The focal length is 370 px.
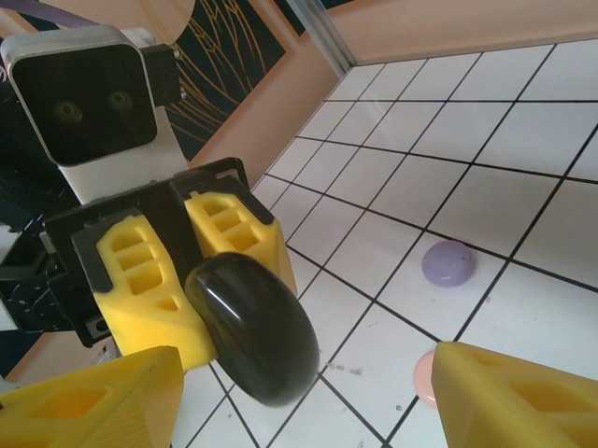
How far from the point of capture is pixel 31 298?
0.800 ft

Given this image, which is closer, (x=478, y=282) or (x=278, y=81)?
(x=478, y=282)

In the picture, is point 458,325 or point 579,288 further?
point 458,325

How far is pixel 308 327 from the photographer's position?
102 millimetres

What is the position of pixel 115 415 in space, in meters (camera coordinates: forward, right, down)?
(0.063, -0.031, 0.032)

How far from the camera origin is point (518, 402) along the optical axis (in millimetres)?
62

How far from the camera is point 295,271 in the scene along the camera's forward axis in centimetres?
51.8

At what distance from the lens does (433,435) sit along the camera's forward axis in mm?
298

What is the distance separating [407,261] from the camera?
411 mm

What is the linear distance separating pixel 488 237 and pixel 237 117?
0.55m

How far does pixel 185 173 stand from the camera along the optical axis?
17.3 cm

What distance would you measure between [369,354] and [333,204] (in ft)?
0.80

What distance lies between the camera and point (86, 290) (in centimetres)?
16.1

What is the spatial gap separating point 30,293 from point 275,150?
1.949 feet

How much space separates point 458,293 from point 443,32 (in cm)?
47.0

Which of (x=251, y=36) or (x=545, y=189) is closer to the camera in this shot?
(x=545, y=189)

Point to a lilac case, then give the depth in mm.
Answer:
[448,264], 356 mm

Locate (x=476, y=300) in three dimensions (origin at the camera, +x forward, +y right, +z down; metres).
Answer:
(0.340, 0.164, 0.067)
